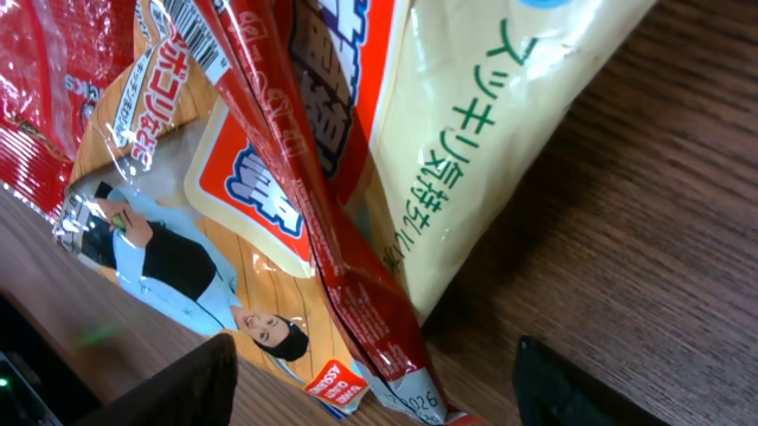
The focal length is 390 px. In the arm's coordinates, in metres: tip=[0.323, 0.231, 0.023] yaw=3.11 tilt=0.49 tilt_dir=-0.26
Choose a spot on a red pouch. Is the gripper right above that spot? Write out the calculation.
Red pouch: at (227, 28)
Going straight down, the gripper lands at: (374, 352)
Offset right in the picture ≈ -0.028 m
Offset up in the picture ≈ 0.073 m
Picture right, in the arm's axes = (cos(yaw), sin(yaw)) = (cos(3.11), sin(3.11)) = (-1.000, 0.032)
Picture up, in the arm's axes = (-sin(yaw), cos(yaw)) = (-0.032, -1.000)
Move = offset right × picture right + offset up × picture up = -0.028 × (-1.000, 0.032) + 0.073 × (-0.032, -1.000) = (0.026, -0.074) m
New position = tip + move = (0.323, 0.231) + (0.026, -0.074) = (0.349, 0.157) m
Distance to move = √(0.026² + (-0.074)²) = 0.078 m
Lined up (within 0.02 m)? 0.078 ≥ 0.02, so no
